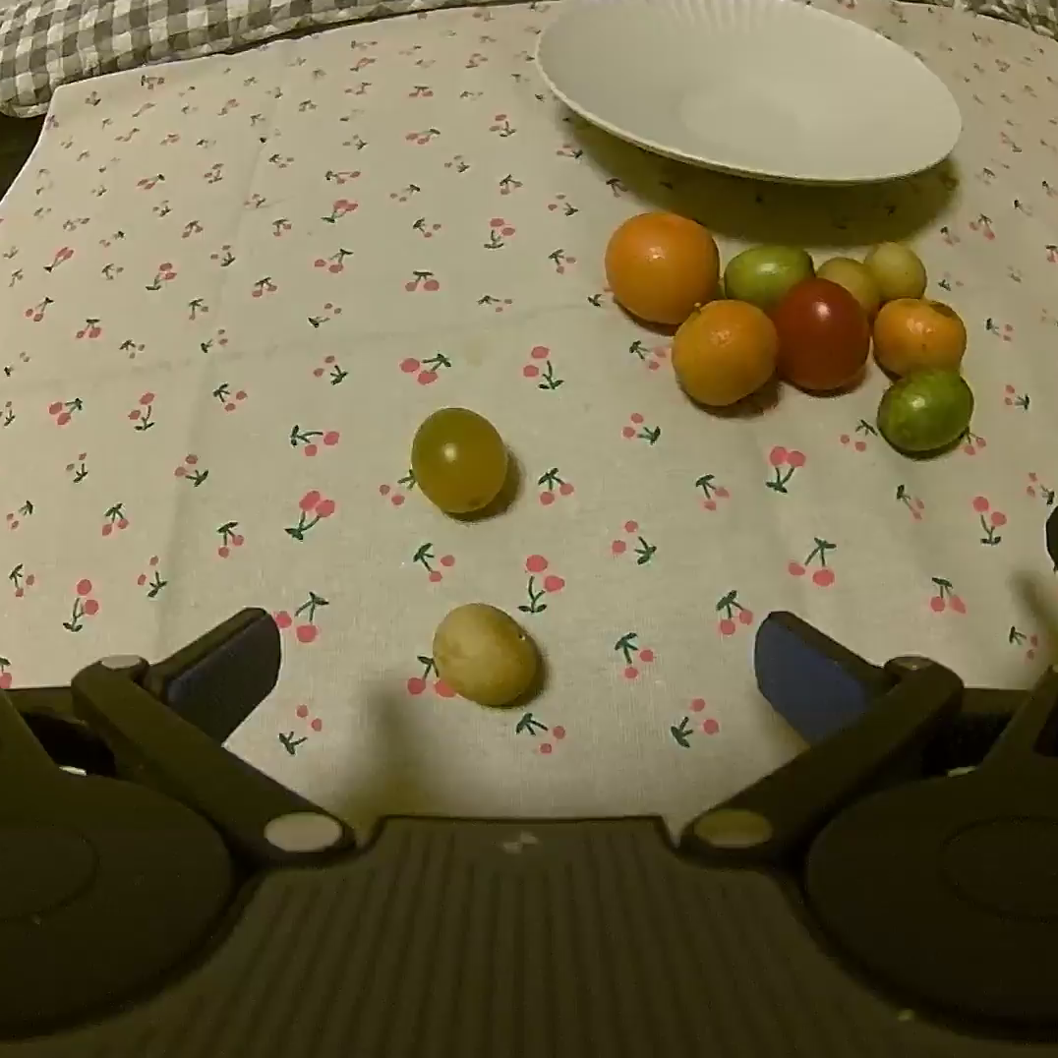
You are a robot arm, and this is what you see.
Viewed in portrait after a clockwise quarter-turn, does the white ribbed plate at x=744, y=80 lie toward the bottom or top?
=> bottom
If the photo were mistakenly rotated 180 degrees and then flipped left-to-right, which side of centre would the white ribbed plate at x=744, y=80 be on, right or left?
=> right
